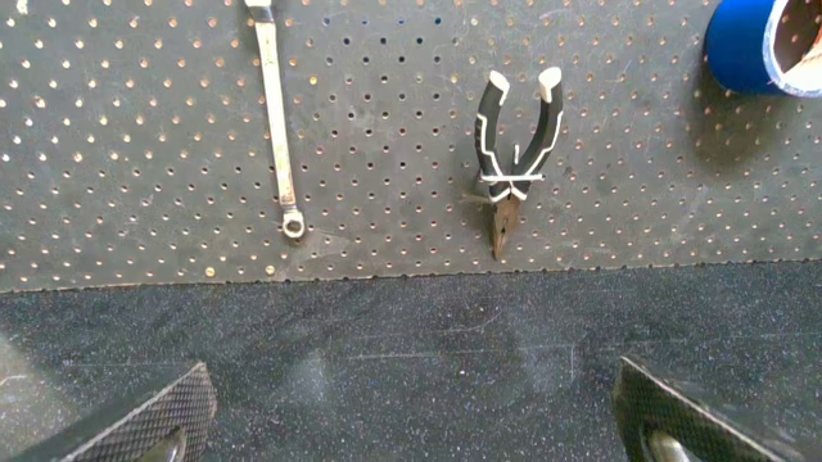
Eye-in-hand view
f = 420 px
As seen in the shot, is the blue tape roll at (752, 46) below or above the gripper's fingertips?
Above.

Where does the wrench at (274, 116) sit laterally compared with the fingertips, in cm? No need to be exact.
Left 11 cm.

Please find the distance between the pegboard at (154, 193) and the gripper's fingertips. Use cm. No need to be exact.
31 cm.

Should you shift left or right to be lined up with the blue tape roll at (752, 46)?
Right.

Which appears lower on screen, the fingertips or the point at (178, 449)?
The point at (178, 449).

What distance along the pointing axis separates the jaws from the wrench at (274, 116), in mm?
231 mm.

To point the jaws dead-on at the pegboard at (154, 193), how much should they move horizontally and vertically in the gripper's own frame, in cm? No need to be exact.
Left 21 cm, down 5 cm.

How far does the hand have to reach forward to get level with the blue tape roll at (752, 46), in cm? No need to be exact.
24 cm.

